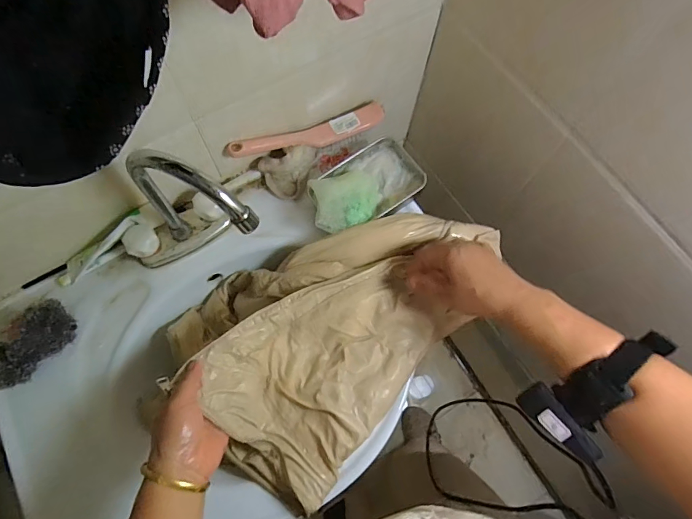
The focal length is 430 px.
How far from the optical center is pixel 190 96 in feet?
1.545

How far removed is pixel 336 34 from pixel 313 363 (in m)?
0.389

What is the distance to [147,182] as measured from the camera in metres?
0.462

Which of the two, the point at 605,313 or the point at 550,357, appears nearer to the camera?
the point at 550,357

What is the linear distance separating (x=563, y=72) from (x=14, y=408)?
0.738 metres

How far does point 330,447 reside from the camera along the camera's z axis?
18.69 inches

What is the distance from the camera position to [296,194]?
61.6cm

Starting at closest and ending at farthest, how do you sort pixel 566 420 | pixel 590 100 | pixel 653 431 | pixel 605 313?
pixel 653 431, pixel 566 420, pixel 590 100, pixel 605 313

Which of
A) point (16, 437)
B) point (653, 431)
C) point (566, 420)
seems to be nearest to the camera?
point (653, 431)

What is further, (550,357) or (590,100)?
(590,100)

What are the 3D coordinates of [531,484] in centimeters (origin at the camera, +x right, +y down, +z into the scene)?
(48.1, 58.4, 113.9)

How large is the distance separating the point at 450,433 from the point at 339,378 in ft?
2.893

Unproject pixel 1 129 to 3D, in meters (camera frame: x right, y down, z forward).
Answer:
(-0.202, -0.077, 0.244)

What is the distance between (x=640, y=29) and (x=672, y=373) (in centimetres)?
28.3

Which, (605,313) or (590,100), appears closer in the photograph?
(590,100)

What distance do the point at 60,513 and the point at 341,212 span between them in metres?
0.486

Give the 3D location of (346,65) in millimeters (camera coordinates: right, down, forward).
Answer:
(1, -253, 556)

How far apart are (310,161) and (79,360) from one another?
41.2 cm

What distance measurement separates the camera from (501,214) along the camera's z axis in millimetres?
704

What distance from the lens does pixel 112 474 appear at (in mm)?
531

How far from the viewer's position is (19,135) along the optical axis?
25.3 cm

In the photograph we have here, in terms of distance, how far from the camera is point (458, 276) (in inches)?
16.66

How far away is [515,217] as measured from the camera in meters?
0.672
